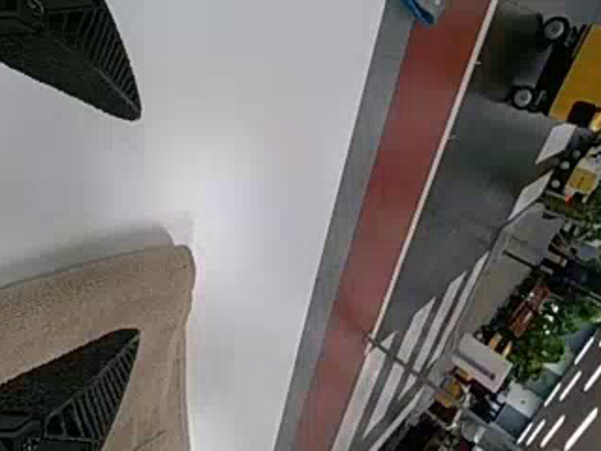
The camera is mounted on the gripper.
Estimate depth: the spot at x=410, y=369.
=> about 313.8 cm
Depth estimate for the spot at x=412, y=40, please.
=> about 199.5 cm
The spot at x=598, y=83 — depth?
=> about 302.7 cm
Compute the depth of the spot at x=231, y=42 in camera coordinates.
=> about 29.5 cm
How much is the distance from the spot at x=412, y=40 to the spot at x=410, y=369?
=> about 234.7 cm
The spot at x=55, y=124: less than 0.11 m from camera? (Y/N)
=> N
